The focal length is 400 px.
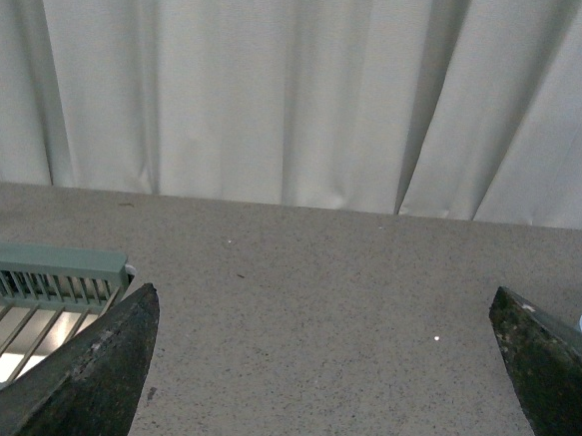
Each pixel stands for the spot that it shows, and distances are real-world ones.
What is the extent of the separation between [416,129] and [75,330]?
529 mm

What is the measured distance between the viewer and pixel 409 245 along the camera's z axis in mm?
592

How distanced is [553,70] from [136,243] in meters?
0.600

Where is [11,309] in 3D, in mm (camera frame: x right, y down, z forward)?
(-355, 116, 493)

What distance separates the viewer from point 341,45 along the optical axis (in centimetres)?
53.1

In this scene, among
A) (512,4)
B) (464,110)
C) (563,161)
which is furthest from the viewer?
(563,161)

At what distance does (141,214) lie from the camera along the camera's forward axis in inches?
24.13

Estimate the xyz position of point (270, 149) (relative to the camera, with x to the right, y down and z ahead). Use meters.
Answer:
(-0.032, -0.104, 0.608)

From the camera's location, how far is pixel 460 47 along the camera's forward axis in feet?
1.663

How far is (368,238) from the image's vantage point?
59.8cm

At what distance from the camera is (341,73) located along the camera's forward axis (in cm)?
55.0

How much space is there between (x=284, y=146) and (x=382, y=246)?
21.4cm

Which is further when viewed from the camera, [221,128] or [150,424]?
[221,128]

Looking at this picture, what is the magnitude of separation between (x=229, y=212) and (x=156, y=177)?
142mm

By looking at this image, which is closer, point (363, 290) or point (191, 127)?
point (363, 290)

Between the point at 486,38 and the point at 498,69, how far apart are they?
0.166ft

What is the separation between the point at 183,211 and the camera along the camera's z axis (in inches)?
24.60

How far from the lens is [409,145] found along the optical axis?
60.3cm

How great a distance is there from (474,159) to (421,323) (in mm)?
295

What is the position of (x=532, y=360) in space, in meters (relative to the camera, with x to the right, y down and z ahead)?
(0.051, 0.030, 0.084)

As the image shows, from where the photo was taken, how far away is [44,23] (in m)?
0.552

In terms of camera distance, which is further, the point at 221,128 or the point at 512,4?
the point at 221,128

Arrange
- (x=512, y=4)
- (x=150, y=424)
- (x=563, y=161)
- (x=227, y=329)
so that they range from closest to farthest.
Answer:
1. (x=150, y=424)
2. (x=227, y=329)
3. (x=512, y=4)
4. (x=563, y=161)
